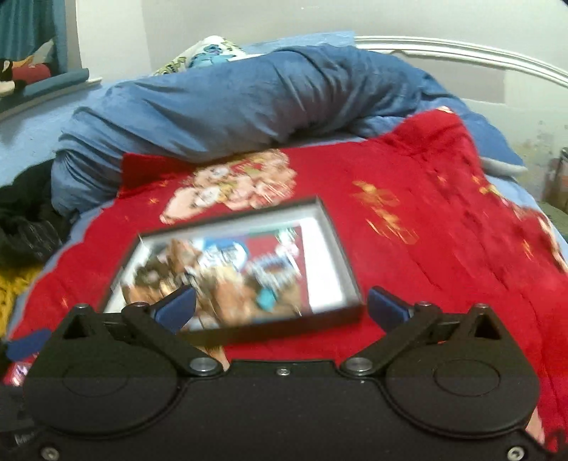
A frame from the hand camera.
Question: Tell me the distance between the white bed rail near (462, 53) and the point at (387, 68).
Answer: 22.8 inches

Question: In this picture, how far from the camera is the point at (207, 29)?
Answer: 41.1 inches

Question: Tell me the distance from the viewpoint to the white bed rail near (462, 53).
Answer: 30.6 inches

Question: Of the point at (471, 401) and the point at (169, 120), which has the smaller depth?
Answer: the point at (471, 401)

